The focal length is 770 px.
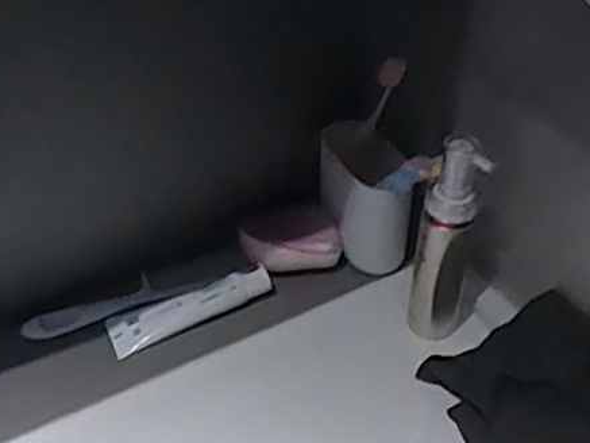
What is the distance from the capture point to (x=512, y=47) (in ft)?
1.912

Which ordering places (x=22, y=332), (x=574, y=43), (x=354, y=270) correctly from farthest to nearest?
(x=354, y=270)
(x=22, y=332)
(x=574, y=43)

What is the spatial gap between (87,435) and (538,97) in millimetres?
425

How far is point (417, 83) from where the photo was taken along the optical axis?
2.054ft

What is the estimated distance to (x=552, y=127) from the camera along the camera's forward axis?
0.592m

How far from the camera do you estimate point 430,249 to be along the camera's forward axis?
22.99 inches

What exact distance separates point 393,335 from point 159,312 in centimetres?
19.4

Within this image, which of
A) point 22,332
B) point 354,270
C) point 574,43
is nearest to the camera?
point 574,43

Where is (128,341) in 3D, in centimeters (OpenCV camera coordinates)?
(-13.5, 9.7, 62.3)

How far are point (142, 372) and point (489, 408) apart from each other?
26.8 centimetres

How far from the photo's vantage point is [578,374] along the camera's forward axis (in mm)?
552

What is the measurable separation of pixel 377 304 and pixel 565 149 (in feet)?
0.649

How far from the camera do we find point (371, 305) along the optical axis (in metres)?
0.656

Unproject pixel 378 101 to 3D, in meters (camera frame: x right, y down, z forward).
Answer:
(0.070, -0.100, 0.642)

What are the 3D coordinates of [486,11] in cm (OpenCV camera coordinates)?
(14.2, -15.5, 56.9)

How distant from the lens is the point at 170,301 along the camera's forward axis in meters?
0.643

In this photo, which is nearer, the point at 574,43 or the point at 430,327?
the point at 574,43

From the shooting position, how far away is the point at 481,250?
0.634 metres

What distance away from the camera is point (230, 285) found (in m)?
0.647

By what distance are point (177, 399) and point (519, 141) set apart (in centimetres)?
33.7

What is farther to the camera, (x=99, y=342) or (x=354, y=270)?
(x=354, y=270)

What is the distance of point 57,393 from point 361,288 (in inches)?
10.37

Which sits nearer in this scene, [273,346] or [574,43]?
[574,43]
